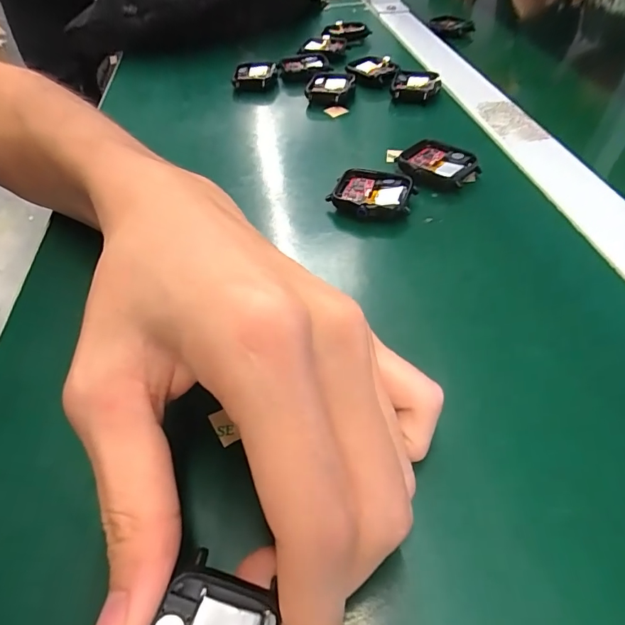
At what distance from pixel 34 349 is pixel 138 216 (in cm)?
11.3

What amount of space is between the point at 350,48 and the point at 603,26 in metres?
1.162

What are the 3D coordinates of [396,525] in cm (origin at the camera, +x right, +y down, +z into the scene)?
(2.1, 5.3, 10.7)

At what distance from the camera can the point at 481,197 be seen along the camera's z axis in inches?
10.52

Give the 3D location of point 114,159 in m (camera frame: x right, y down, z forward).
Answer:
(-0.081, -0.062, 0.177)

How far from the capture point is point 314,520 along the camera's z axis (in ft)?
0.305

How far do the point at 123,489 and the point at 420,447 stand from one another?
91mm

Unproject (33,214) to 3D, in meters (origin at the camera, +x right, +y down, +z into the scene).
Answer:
(-1.015, -0.358, 1.576)

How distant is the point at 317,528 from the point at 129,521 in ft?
0.158

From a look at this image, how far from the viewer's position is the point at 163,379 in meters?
0.120

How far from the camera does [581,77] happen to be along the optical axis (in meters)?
1.348

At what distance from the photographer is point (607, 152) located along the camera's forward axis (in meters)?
0.780

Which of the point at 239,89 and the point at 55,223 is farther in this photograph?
the point at 239,89

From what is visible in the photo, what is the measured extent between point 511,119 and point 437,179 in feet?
0.366

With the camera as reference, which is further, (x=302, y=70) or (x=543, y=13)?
(x=543, y=13)

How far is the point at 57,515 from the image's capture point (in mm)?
148

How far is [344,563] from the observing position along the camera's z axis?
0.311 ft

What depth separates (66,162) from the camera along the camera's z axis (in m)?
0.191

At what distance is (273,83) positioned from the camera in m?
0.390

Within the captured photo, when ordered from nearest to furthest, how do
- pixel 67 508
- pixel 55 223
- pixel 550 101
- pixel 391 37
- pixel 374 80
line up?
1. pixel 67 508
2. pixel 55 223
3. pixel 374 80
4. pixel 391 37
5. pixel 550 101

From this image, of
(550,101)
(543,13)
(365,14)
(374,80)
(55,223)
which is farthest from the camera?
(550,101)

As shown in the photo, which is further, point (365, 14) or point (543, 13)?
point (543, 13)

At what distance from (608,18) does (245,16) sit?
122.6cm
